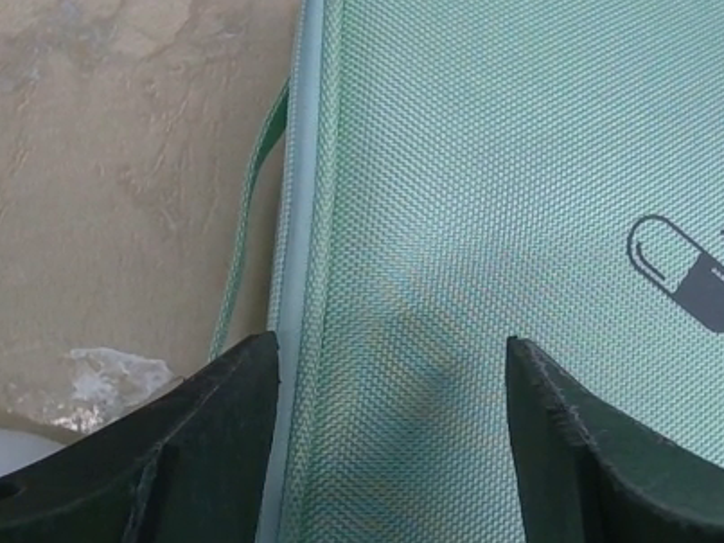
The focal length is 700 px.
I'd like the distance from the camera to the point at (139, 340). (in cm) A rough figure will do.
25
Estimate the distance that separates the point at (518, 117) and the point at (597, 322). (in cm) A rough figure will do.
5
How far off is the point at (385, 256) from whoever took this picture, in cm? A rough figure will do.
16
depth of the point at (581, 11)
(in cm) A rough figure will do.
18
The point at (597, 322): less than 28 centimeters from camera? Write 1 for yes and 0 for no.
1
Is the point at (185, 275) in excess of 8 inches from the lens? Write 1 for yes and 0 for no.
1
